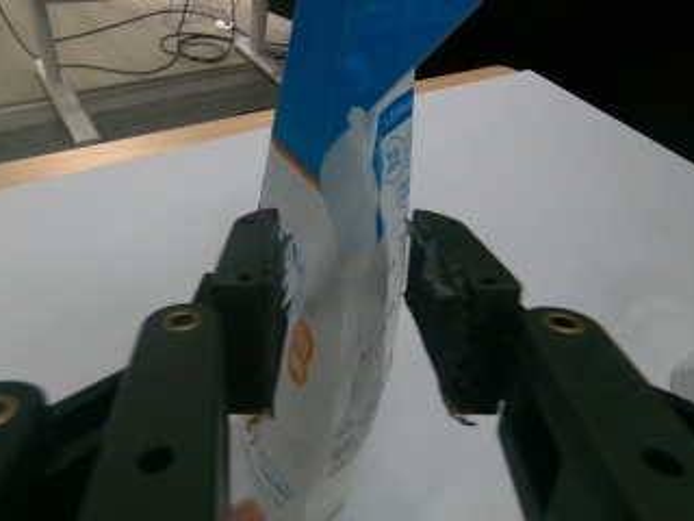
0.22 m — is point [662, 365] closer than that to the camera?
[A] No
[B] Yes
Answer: [A]
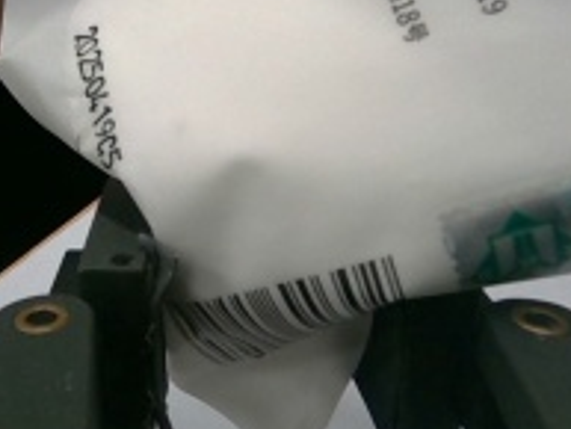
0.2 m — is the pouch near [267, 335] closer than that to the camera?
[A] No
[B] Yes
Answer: [B]
